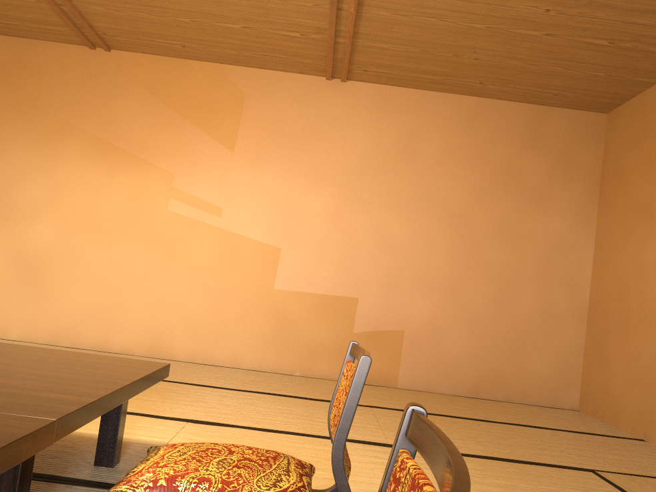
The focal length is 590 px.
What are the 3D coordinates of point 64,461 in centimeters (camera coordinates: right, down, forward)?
(-92, 75, 204)

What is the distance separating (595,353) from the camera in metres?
4.67

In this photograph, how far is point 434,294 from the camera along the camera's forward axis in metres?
4.88

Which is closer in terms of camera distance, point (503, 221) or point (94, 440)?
point (94, 440)

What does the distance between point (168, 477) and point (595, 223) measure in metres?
4.39

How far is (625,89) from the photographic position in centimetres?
448

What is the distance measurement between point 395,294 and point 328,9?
226 centimetres

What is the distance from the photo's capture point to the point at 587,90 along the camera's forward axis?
4.58 meters

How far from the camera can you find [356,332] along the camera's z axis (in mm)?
4837

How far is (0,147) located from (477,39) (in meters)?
3.87

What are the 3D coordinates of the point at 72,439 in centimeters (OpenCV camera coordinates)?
(-101, 76, 230)

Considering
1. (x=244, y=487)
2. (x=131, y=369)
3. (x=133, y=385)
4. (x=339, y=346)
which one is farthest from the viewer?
(x=339, y=346)

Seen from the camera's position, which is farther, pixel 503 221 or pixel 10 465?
pixel 503 221

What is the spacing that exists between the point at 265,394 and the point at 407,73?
270cm

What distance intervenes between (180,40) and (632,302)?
3.91 meters

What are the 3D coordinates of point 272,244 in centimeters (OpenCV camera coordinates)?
(-46, -1, 488)

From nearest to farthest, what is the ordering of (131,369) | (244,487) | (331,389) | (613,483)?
(244,487) → (131,369) → (613,483) → (331,389)

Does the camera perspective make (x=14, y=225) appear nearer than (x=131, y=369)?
No

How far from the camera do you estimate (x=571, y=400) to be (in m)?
4.84

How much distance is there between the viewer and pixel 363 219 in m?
4.91

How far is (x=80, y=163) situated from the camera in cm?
490

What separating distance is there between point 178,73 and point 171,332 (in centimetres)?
217

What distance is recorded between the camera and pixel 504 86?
185 inches
